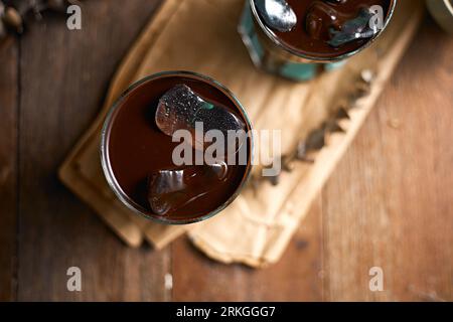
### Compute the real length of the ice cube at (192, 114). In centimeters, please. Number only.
4.8

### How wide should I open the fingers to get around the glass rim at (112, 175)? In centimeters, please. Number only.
8.4

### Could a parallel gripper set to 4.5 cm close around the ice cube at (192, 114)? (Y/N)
Y

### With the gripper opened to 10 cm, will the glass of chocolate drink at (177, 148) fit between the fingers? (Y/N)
Y

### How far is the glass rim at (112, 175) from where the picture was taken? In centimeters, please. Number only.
46.9

